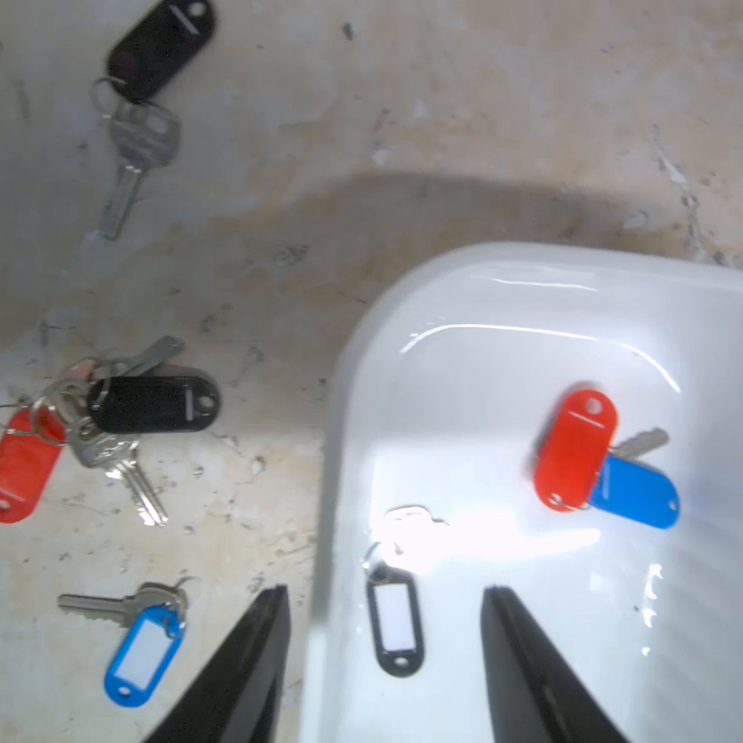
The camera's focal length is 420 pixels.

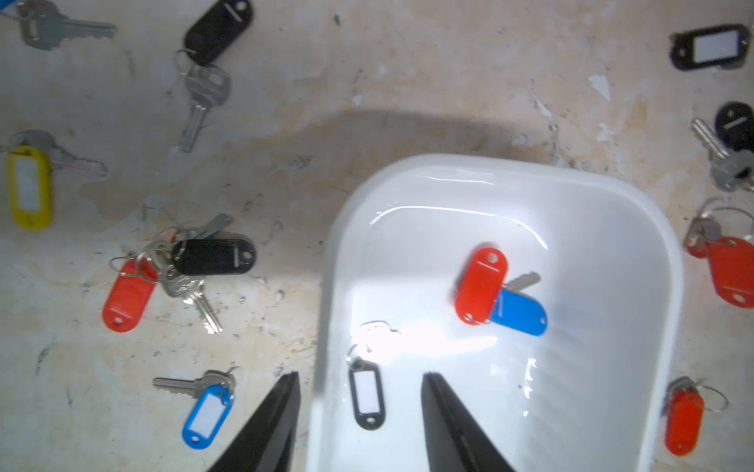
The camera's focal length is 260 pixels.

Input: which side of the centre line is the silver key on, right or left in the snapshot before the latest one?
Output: Left.
